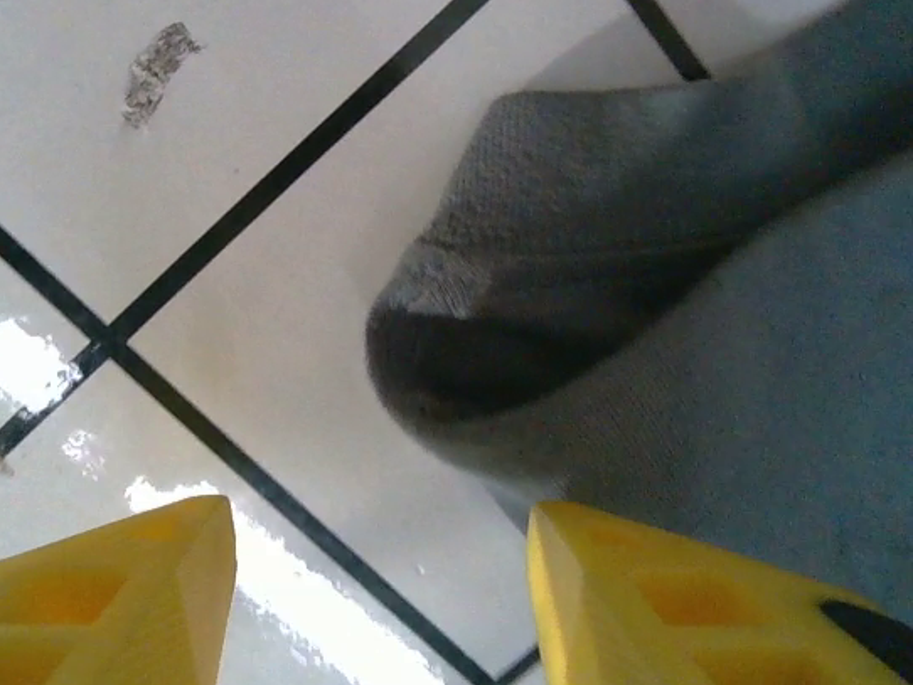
Is the fabric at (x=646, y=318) left or right of the gripper, and by how much?
(A) right by 45mm
(B) left by 45mm
Answer: (A)
Estimate how much forward motion is left before the fingertips draw even with the fabric.
(A) 30mm
(B) 14mm
Answer: (A)
What up/down adjustment of the end effector, in its own frame, centers it on the fabric in millimeters?
Answer: Up by 18mm.
